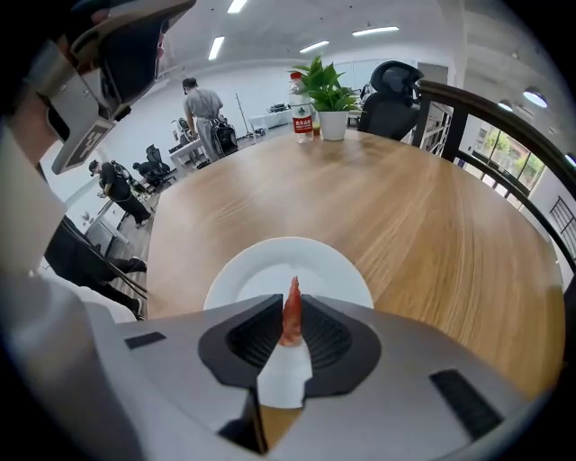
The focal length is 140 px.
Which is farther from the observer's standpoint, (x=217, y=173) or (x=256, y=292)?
(x=217, y=173)

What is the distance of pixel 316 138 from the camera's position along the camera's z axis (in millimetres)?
481

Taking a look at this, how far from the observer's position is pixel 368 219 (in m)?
0.192

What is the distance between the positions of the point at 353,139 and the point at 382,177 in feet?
0.970

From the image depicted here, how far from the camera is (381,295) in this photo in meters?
0.124

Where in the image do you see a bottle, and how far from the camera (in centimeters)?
(299, 116), 37.4 centimeters

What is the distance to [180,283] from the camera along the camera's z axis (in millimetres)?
170

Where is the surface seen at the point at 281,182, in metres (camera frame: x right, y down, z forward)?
(-0.020, -0.106, 0.295)

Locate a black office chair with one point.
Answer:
(391, 85)

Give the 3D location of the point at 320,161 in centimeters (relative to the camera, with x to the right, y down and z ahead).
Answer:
(8.1, -18.0, 33.4)

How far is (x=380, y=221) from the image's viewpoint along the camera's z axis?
0.605 feet

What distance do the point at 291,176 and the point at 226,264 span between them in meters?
0.235

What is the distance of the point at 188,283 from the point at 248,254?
0.109 m

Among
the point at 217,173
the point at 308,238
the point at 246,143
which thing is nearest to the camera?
the point at 308,238

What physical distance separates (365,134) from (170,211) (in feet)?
2.537

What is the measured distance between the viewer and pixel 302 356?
108mm

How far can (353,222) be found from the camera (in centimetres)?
19.3

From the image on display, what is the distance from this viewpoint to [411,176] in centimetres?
24.5

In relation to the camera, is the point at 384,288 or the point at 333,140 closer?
the point at 384,288

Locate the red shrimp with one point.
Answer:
[290,312]

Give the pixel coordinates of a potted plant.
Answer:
[326, 91]
